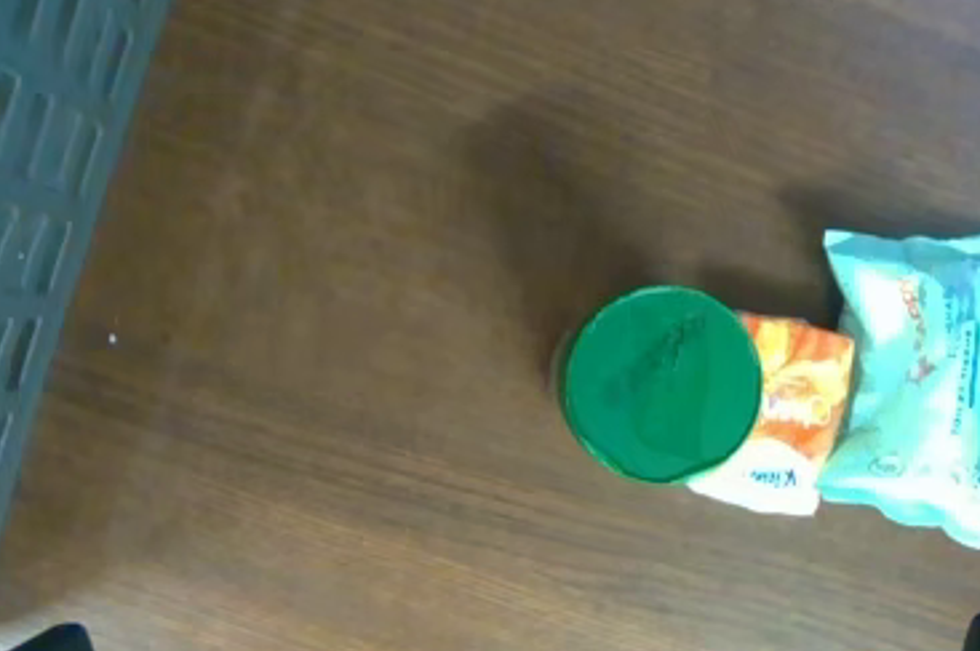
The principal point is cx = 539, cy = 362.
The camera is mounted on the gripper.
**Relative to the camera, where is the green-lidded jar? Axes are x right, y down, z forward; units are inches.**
1.5, 0.1, 11.2

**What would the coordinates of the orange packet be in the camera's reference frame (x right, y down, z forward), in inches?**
3.5, 1.8, 13.4

